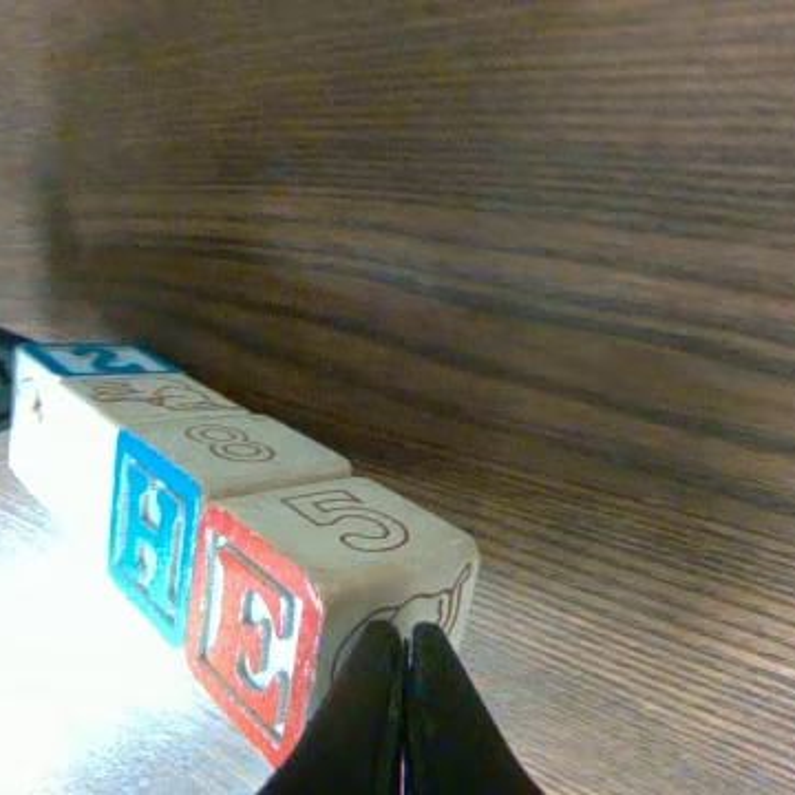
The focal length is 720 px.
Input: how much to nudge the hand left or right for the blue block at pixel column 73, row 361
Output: 7.6 centimetres to the left.
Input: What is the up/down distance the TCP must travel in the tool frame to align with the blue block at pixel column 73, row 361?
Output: 0.9 centimetres up.
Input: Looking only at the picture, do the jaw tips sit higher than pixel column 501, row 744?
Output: Yep.
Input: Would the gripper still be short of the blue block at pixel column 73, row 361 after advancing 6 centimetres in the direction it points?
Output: Yep.
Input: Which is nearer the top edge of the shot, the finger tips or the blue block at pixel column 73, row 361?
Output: The blue block at pixel column 73, row 361.
